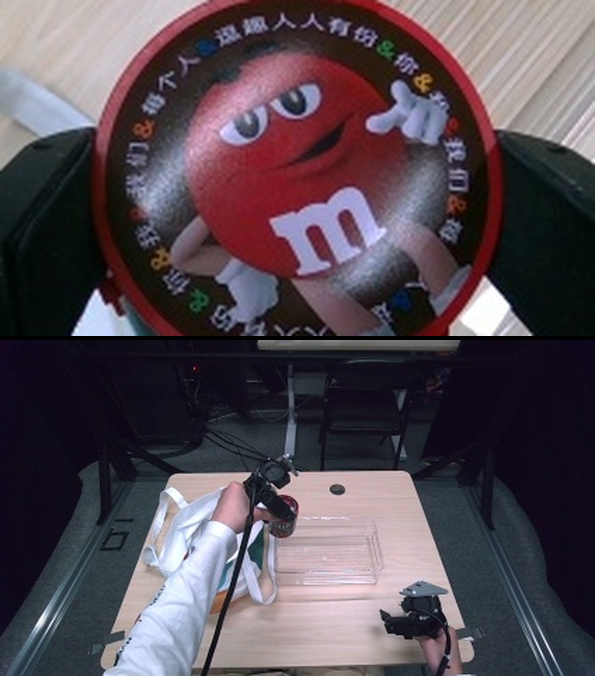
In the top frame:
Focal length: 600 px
Estimate the distance between the camera and the round red candy tin located at column 298, row 182.
Answer:
0.092 metres
Out of the spot at column 213, row 312 and the spot at column 15, row 271, which one is the farther away?
Answer:
the spot at column 213, row 312
Camera distance of the spot at column 243, row 252?
Answer:
0.090 metres
Measure how far the spot at column 185, row 232 and the round red candy tin located at column 298, row 182 are from each other.
Answer:
0.019 metres
What's the spatial distance between the spot at column 409, row 34 and the spot at column 114, row 139?
Answer:
0.050 metres
Give me the depth of the spot at column 409, row 34.
Answer:
0.098 metres
Checking: how far is the spot at column 185, row 232 from my camera right now?
Answer:
0.090 metres
How distant is the spot at column 15, row 271 from the spot at column 213, row 312?
Answer:
0.030 metres
